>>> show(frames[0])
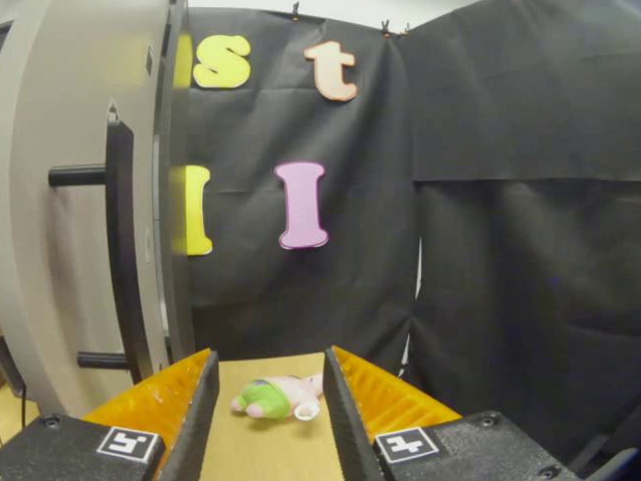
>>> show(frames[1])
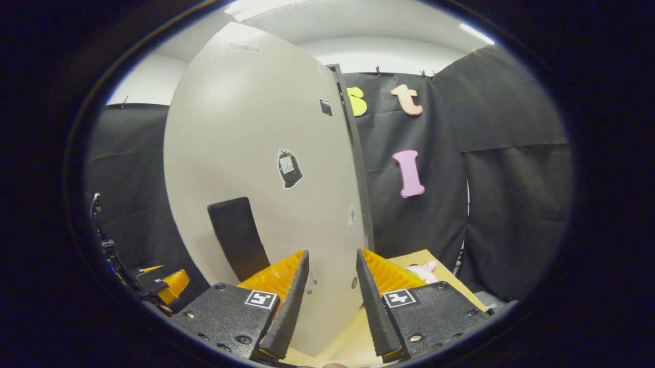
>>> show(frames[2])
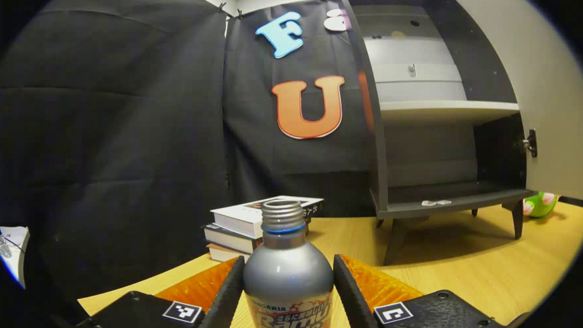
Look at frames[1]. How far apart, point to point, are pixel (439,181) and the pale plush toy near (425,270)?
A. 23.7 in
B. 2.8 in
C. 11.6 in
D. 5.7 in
A.
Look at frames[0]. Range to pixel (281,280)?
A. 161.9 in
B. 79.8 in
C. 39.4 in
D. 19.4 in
C.
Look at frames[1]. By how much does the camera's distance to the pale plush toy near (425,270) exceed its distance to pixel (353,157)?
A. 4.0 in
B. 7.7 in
A.
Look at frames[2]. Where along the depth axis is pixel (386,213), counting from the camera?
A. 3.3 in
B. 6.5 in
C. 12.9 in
C.
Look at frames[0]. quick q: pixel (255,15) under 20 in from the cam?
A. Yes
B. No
B.
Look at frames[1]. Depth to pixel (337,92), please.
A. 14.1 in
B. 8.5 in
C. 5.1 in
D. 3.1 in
A.
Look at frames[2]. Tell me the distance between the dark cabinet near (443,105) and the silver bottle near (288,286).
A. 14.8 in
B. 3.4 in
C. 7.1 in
A.
